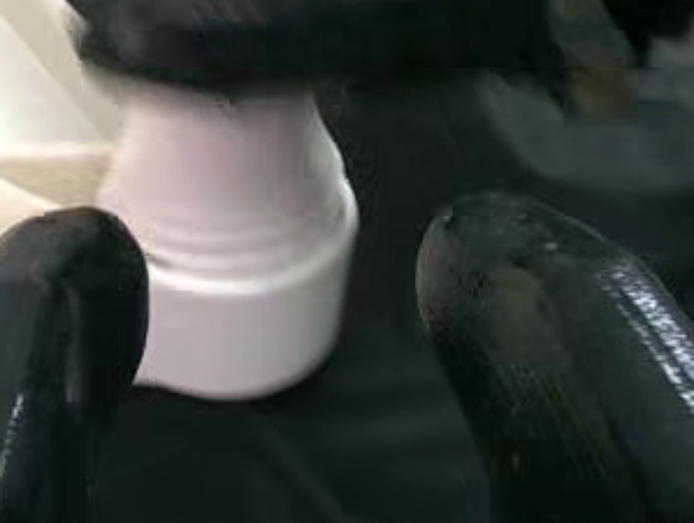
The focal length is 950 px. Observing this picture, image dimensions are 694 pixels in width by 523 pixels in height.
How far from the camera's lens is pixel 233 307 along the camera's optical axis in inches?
7.02

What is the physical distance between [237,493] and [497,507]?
92 mm

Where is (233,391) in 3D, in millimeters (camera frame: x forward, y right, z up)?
(187, -22, -25)

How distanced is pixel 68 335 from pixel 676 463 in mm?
43

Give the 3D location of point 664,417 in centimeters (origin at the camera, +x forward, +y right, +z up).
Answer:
(6.6, 2.0, -1.0)

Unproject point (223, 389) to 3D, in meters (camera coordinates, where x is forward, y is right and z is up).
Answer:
(0.187, -0.024, -0.025)

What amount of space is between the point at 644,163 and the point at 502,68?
14.0 centimetres

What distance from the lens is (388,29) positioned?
0.470ft

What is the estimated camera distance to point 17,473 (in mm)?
60

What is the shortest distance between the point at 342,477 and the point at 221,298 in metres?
0.04

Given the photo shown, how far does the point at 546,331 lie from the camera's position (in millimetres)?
76

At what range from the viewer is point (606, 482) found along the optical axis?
0.07 metres

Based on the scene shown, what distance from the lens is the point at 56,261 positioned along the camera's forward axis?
0.08 m

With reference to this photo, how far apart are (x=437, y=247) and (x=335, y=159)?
3.75 inches

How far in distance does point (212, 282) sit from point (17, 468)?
0.12 metres

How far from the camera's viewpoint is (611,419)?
6.8 cm

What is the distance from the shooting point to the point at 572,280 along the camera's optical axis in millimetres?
78

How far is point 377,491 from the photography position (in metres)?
0.17
